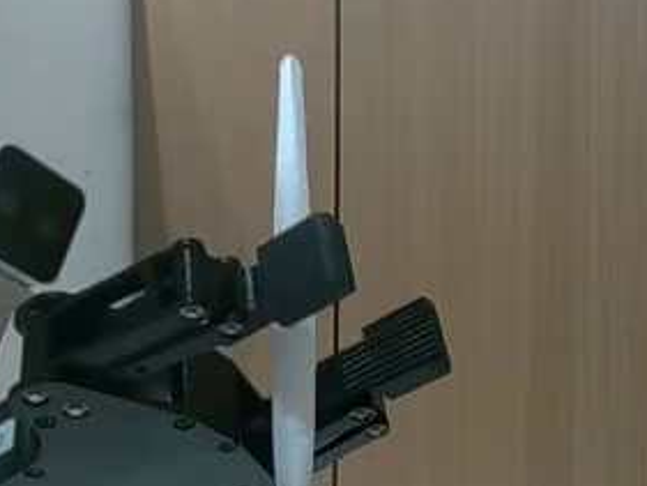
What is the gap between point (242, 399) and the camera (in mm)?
226

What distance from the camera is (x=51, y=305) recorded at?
193 millimetres

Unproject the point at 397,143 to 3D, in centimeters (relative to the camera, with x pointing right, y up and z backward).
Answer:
(4.6, 6.3, -60.6)

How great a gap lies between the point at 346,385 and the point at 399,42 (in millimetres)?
413

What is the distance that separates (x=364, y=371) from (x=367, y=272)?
0.41m

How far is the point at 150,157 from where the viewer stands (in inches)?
35.42

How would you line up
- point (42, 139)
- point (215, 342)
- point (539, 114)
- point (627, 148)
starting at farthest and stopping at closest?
point (42, 139) > point (539, 114) > point (627, 148) > point (215, 342)

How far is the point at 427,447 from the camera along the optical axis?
58.3cm

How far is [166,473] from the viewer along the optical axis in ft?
0.72

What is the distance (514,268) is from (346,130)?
0.18m

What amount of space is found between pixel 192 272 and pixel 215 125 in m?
0.64

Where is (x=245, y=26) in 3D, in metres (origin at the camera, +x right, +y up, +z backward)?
(-0.065, 0.175, -0.750)

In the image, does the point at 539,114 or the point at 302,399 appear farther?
the point at 539,114

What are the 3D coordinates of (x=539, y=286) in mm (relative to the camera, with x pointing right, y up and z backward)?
(117, -25, -509)

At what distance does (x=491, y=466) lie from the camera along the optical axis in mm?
538

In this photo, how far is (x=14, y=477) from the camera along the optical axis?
21.1 centimetres

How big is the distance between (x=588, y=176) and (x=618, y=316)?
0.243ft

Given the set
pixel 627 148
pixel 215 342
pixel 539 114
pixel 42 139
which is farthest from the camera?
pixel 42 139

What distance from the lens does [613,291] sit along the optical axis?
47.0cm

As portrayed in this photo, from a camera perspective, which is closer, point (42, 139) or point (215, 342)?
point (215, 342)

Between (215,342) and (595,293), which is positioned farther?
(595,293)

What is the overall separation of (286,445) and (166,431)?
0.136ft

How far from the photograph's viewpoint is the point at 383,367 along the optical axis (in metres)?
0.22
